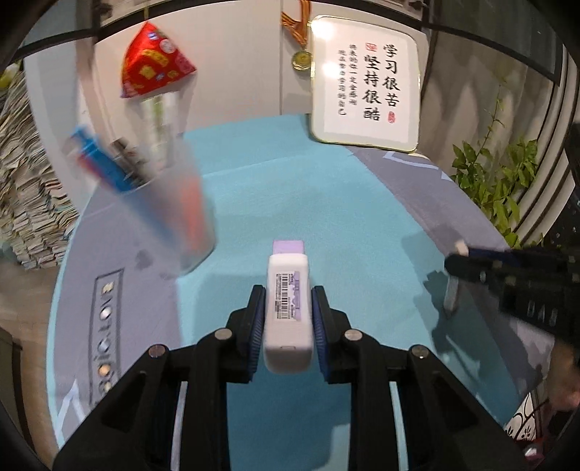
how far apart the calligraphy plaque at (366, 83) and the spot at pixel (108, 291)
Approximately 43.6 cm
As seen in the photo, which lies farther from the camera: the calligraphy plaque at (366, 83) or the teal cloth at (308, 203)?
The calligraphy plaque
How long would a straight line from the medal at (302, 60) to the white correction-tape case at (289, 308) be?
Approximately 62.3 cm
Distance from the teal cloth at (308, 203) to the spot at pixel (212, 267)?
Approximately 11.8 cm
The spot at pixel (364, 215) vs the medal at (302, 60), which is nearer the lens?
The spot at pixel (364, 215)
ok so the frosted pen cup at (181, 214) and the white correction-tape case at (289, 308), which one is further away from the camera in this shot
The frosted pen cup
